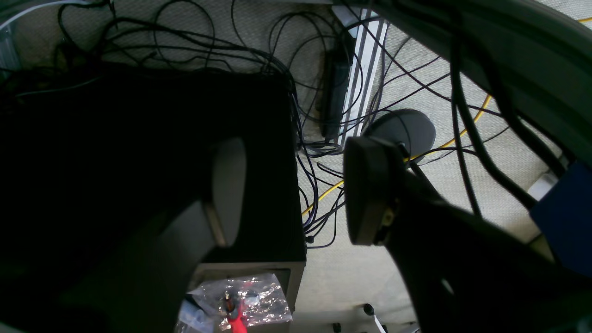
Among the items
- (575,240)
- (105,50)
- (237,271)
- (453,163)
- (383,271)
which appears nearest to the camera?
(575,240)

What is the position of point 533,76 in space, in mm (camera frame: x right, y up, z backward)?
(170, 68, -180)

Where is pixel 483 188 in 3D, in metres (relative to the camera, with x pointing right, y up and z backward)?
(0.735, -0.075, -1.006)

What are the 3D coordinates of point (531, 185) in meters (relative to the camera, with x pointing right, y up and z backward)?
(0.949, -0.066, -1.024)

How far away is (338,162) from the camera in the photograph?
2.790 feet

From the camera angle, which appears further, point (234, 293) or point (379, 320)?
point (379, 320)

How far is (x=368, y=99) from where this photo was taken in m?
0.708

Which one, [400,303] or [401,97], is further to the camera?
[400,303]

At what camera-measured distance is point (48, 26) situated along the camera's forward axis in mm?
565

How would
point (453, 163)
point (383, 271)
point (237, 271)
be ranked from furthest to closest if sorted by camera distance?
point (383, 271), point (453, 163), point (237, 271)

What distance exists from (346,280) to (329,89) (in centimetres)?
105.6

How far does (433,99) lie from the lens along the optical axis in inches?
29.72

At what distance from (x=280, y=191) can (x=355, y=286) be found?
1.270 metres

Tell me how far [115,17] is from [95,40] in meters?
0.081

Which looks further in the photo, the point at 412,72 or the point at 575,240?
the point at 412,72

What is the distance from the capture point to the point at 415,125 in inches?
31.39

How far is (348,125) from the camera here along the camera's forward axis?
0.754 metres

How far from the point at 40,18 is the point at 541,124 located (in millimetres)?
907

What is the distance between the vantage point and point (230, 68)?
64.1 centimetres

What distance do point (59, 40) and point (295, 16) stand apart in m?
0.562

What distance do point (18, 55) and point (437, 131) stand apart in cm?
117.4

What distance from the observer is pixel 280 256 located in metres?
0.250

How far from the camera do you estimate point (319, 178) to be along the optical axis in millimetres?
888
